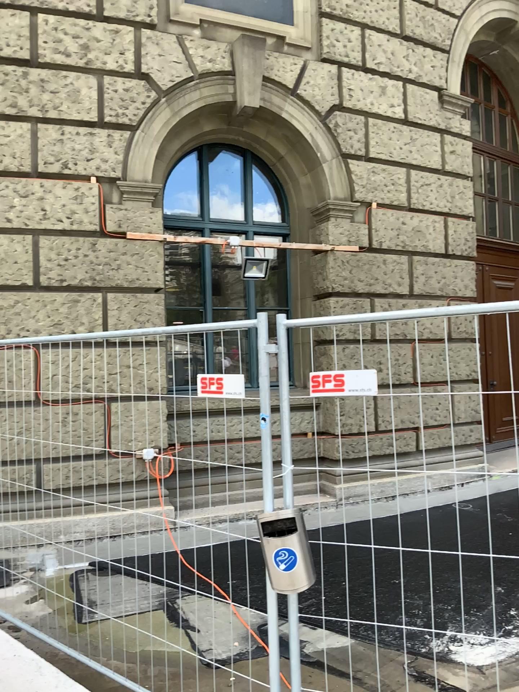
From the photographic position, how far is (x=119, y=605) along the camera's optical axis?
13.7ft

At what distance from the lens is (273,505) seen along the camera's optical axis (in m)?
2.32

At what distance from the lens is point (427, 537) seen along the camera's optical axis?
7.15 ft

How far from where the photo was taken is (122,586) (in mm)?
4215

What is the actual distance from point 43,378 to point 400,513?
2.25 meters

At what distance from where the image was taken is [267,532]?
217 centimetres

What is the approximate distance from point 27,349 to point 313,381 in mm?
1982

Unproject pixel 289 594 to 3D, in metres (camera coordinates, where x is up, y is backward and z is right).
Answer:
(-0.97, -2.24, 0.11)

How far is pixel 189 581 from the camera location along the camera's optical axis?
14.1ft

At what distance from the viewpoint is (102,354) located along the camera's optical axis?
10.6 ft

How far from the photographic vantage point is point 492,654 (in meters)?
2.92

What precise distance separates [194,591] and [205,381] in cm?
237

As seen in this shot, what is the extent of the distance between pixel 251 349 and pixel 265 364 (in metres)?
0.09

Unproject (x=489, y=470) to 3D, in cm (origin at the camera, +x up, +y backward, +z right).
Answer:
(-46, -209, 83)

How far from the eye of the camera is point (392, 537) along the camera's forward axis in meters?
2.24

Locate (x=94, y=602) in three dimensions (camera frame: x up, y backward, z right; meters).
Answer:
(-1.87, -4.18, -1.20)
